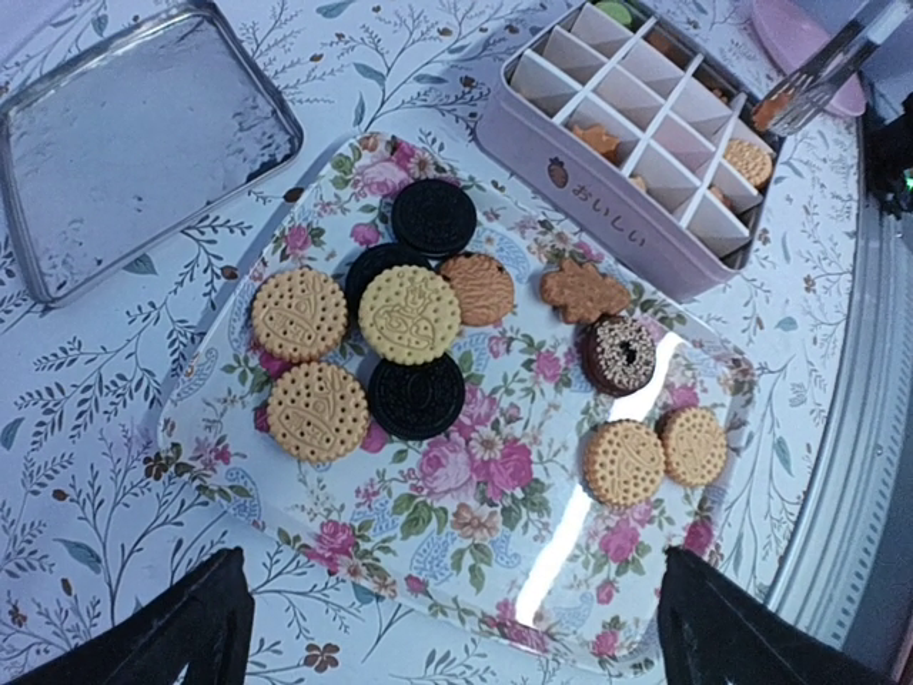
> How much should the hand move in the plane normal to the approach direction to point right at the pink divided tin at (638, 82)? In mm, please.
right: 117mm, up: 119mm
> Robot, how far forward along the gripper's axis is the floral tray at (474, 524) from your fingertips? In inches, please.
~4.2in
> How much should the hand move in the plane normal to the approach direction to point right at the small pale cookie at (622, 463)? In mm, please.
right: 89mm, down: 78mm
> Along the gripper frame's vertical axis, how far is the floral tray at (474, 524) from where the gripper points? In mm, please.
down: 96mm
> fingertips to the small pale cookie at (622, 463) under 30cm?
yes
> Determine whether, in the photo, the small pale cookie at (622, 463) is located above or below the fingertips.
above
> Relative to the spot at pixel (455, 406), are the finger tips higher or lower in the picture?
lower
